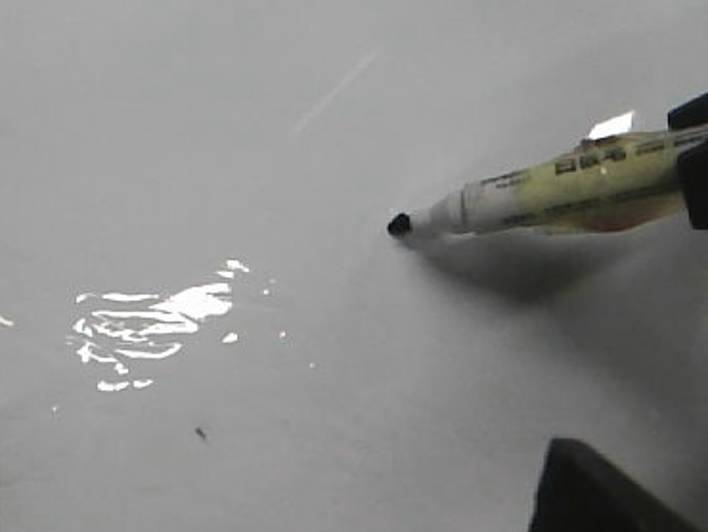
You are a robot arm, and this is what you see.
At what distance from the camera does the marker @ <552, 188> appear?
roughly 9.6 in
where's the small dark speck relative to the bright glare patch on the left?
Below the glare patch
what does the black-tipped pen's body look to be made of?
It looks like plastic, with a clear wrap or tape over it.
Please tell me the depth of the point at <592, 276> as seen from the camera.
roughly 11.8 in
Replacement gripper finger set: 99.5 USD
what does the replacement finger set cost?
The replacement finger set costs 99.5 USD.
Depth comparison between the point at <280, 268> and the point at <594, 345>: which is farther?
the point at <594, 345>
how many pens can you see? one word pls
One
